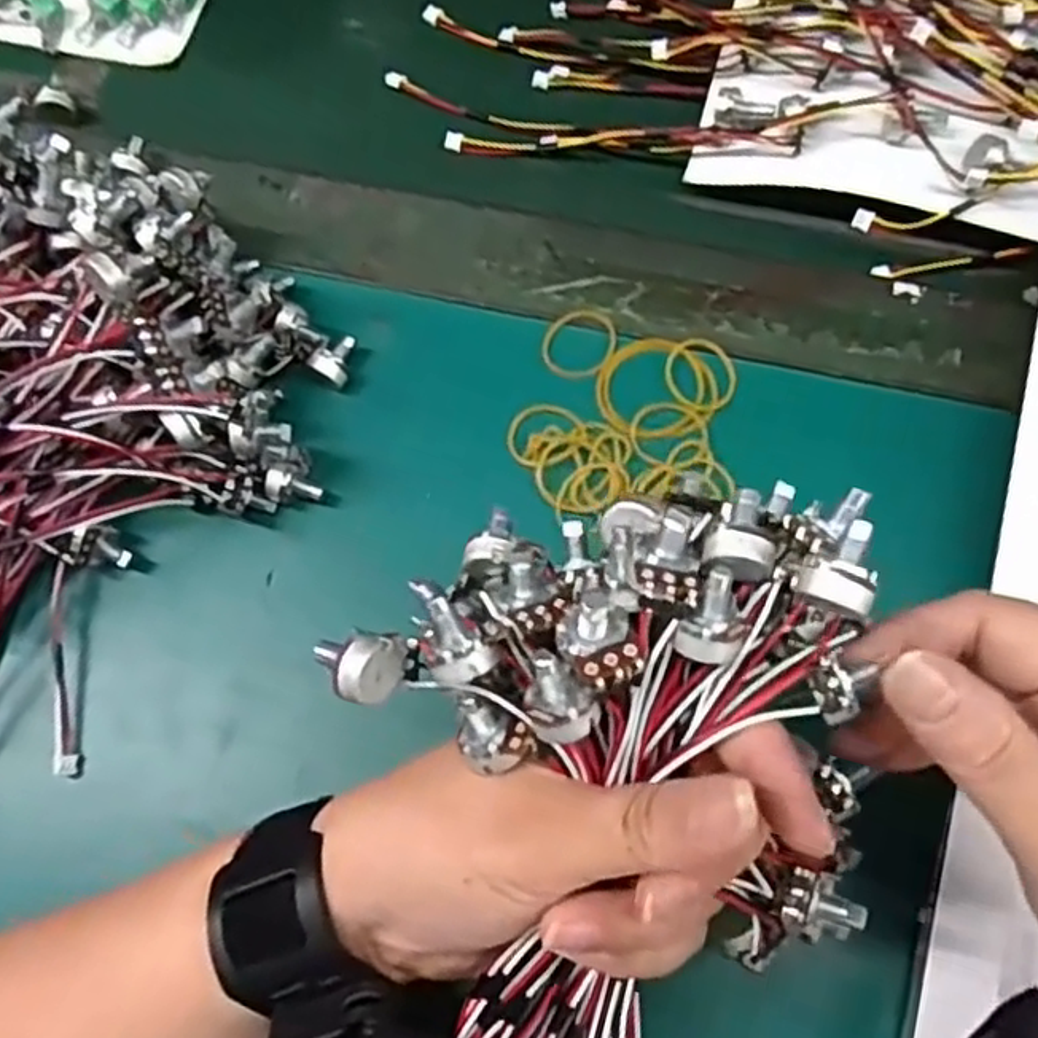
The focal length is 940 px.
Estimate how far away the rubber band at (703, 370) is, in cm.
37.5
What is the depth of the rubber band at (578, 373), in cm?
38.2
